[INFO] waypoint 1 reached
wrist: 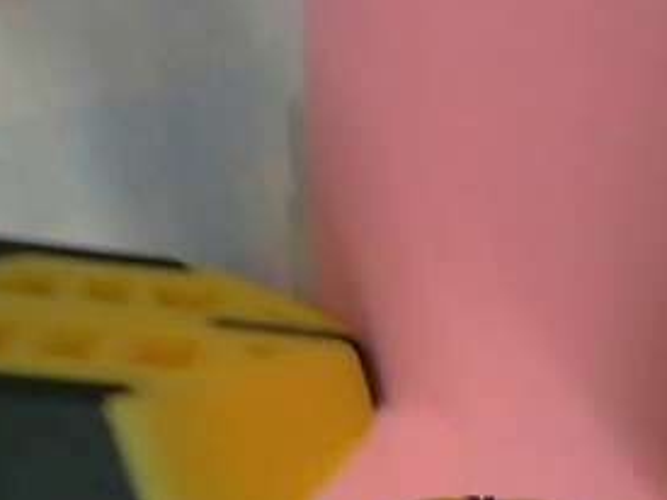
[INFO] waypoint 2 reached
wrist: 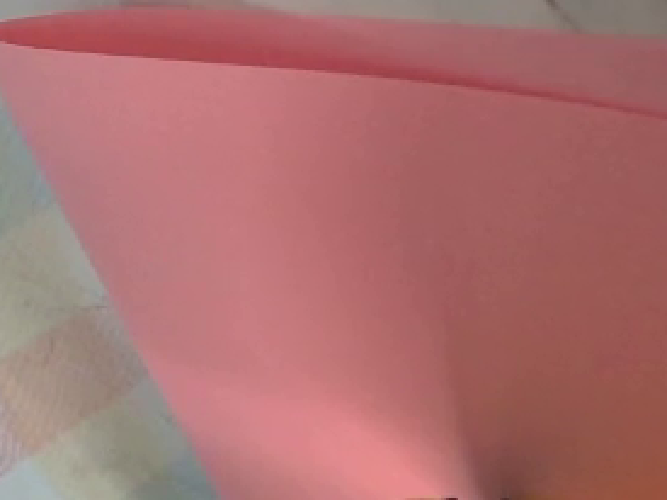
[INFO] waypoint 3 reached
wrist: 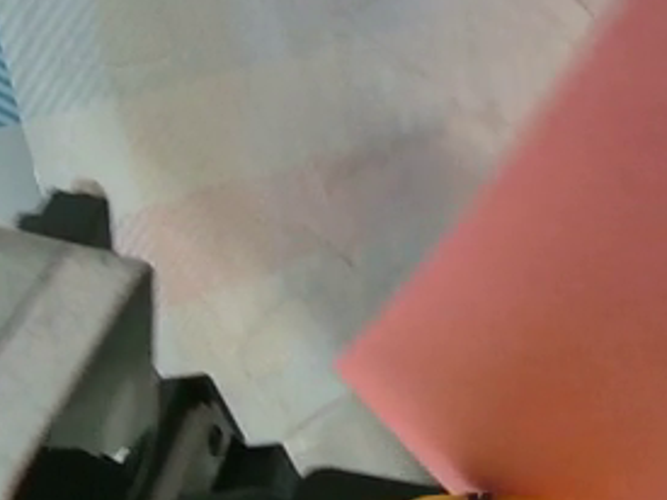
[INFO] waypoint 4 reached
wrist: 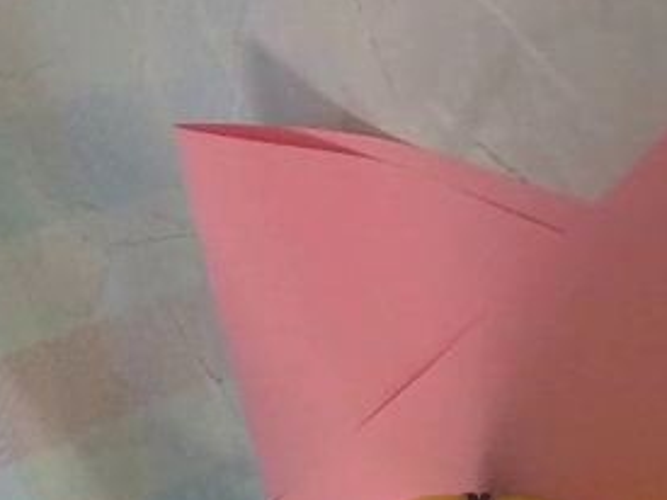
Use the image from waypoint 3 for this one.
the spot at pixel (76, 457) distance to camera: 122 mm
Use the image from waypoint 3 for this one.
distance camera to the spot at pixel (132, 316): 126 mm
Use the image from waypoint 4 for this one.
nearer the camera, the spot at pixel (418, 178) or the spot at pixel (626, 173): the spot at pixel (626, 173)
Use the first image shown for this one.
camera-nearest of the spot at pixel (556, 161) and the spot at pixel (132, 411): the spot at pixel (556, 161)
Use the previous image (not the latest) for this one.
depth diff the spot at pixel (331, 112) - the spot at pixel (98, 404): 82 mm
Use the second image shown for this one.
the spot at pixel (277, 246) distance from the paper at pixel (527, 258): 33 mm
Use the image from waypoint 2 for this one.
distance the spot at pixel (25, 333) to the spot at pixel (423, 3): 171 mm
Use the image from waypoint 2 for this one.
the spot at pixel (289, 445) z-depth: 124 mm
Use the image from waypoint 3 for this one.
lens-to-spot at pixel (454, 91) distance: 160 mm
